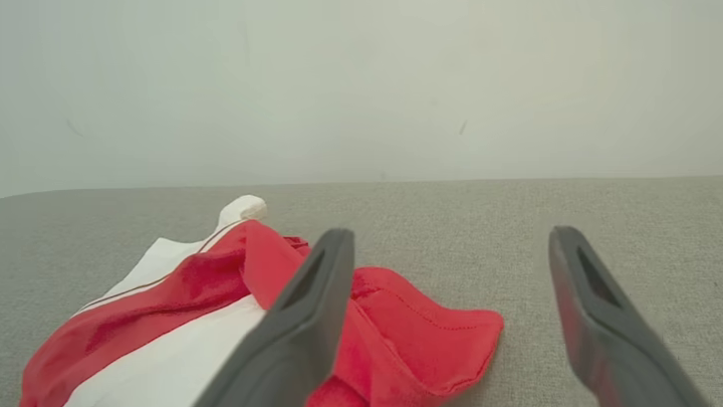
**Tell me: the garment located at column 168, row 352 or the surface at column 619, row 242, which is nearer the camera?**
garment located at column 168, row 352

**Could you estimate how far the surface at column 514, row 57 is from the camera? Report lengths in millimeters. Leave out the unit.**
545

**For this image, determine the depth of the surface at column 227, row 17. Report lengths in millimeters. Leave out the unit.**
635

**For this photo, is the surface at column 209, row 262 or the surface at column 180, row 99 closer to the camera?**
surface at column 209, row 262

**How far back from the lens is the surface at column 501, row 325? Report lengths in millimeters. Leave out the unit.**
275

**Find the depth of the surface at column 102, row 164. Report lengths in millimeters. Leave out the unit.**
811

